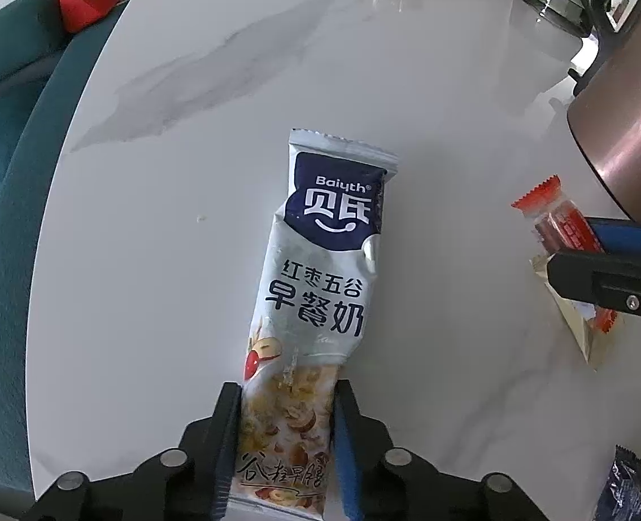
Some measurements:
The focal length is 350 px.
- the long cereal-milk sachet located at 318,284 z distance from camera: 121 mm
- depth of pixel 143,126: 174 mm
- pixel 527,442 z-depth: 121 mm
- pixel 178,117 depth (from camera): 178 mm
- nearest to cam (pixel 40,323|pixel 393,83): pixel 40,323
